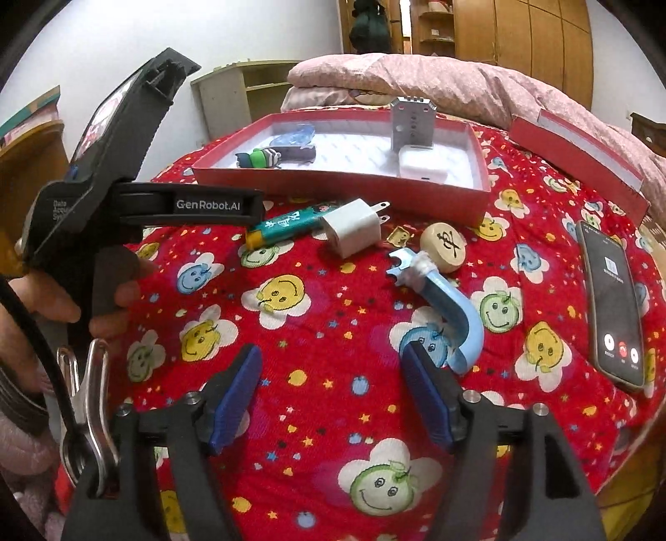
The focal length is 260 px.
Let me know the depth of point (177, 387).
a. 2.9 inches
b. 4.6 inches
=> b. 4.6 inches
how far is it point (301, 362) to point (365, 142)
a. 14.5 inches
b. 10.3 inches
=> b. 10.3 inches
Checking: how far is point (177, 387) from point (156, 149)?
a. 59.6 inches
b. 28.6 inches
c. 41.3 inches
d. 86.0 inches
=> a. 59.6 inches
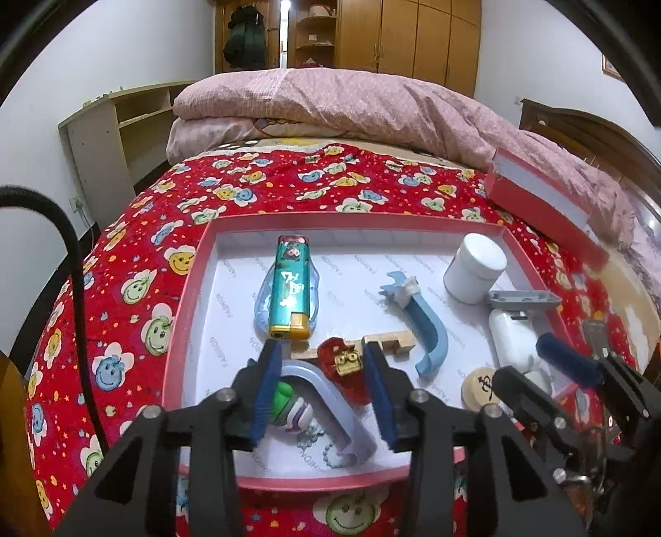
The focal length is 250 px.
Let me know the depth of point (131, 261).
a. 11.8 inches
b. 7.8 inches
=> b. 7.8 inches
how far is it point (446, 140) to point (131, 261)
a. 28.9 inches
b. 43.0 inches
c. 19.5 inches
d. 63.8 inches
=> a. 28.9 inches
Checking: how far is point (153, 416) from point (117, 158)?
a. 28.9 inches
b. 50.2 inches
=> b. 50.2 inches
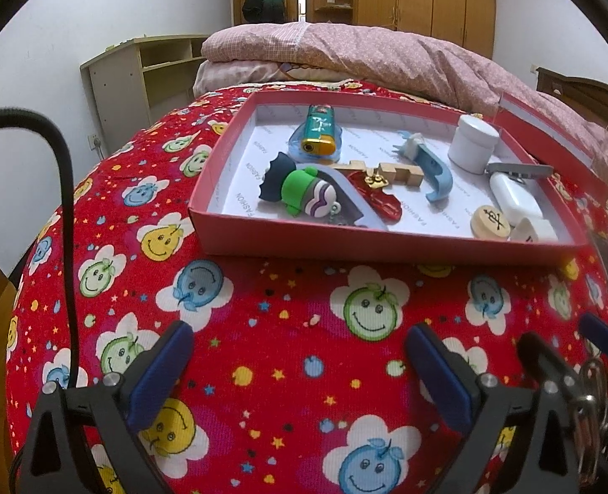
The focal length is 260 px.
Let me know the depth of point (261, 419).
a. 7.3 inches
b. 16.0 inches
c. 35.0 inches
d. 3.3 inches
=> d. 3.3 inches
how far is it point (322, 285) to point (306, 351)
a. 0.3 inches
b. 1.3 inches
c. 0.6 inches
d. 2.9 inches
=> b. 1.3 inches
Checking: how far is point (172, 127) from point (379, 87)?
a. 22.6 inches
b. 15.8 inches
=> b. 15.8 inches
